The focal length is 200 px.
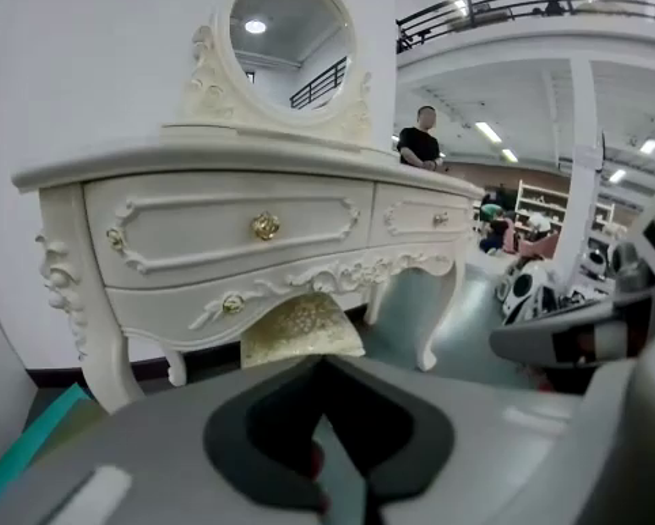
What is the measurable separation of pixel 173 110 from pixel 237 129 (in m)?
0.169

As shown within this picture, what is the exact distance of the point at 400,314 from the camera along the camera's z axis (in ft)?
3.642

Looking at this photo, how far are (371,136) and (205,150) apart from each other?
71.7cm

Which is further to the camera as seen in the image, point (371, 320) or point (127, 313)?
point (371, 320)

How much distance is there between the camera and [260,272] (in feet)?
0.849

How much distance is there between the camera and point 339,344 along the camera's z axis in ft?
1.310

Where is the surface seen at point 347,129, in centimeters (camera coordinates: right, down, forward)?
(7.3, -46.0, 63.3)

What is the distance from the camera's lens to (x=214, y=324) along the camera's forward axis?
23.7cm

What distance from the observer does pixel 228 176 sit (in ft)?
0.630

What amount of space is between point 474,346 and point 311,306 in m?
0.886

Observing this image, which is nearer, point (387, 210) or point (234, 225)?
point (234, 225)

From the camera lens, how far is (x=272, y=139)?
45.8 cm

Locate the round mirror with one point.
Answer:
(287, 31)

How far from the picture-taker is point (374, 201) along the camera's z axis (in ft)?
1.142

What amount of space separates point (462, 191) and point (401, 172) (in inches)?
9.82

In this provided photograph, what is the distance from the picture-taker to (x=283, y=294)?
28.5cm

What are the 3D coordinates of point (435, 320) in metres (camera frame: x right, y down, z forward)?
(0.397, 0.214, 0.701)

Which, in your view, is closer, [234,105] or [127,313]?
[127,313]
